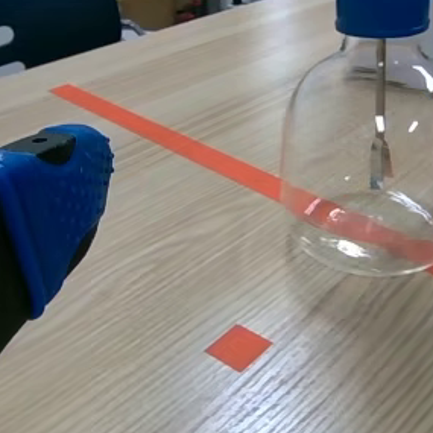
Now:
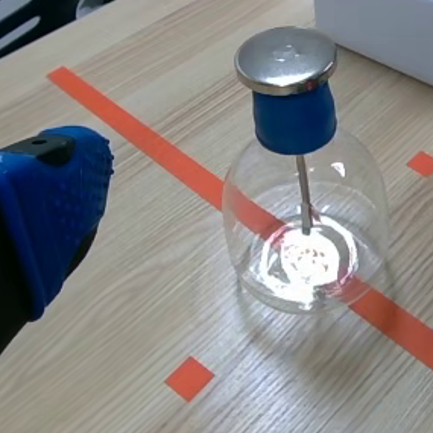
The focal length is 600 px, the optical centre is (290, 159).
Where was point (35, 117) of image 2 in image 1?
[36, 120]
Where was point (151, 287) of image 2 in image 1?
[179, 259]
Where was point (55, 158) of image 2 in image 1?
on the gripper
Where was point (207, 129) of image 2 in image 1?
[233, 129]
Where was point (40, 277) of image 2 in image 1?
on the gripper
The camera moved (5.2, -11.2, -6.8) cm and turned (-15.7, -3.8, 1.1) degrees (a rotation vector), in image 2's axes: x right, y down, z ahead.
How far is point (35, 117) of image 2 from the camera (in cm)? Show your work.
Match in image 1: (36, 120)
Lens distortion: small
Without the rotation = (36, 120) rotated by (15.7, 3.8, -1.1) degrees = (67, -44)
Parallax in y = -44 - 117 = -161 px
Pixels from centre = -44 - 159 = -203 px
Depth = (focal length · move down - pixels from centre · move ahead) / parallax = (600 · (-11.2) - (-203) · (-6.8)) / (-161) = (-6720 - 1380.4) / (-161) = -8100.4 / (-161) = 50.3 cm
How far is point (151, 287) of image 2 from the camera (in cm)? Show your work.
Match in image 1: (179, 259)
Lens distortion: small
Without the rotation = (179, 259) rotated by (15.7, 3.8, -1.1) degrees = (221, 95)
Parallax in y = 95 - 287 = -192 px
Pixels from centre = 95 - 159 = -64 px
Depth = (focal length · move down - pixels from centre · move ahead) / parallax = (600 · (-11.2) - (-64) · (-6.8)) / (-192) = (-6720 - 435.2) / (-192) = -7155.2 / (-192) = 37.3 cm
